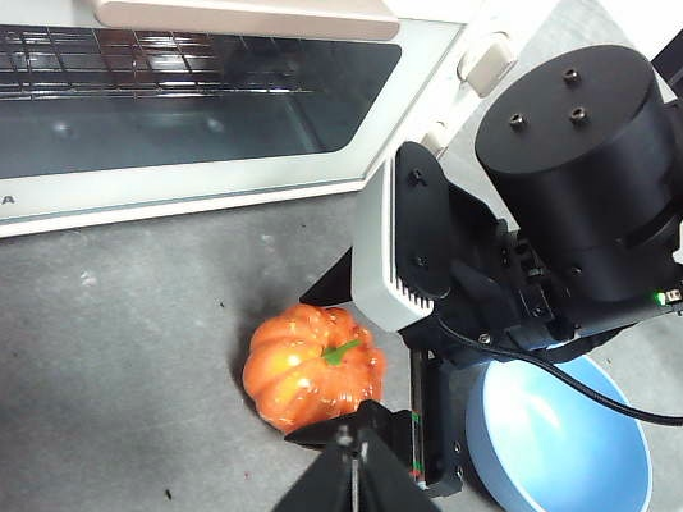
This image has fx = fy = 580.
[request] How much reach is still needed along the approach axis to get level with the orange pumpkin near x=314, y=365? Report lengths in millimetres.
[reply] 190 mm
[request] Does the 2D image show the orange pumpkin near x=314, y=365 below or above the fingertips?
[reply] above
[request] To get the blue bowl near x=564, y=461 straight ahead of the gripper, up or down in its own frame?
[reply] down
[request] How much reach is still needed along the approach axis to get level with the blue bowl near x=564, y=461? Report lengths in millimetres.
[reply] 253 mm
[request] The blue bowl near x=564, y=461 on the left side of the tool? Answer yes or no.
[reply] no
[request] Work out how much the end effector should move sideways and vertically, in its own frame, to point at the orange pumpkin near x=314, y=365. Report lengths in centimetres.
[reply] 2.5 cm left, then 7.4 cm down
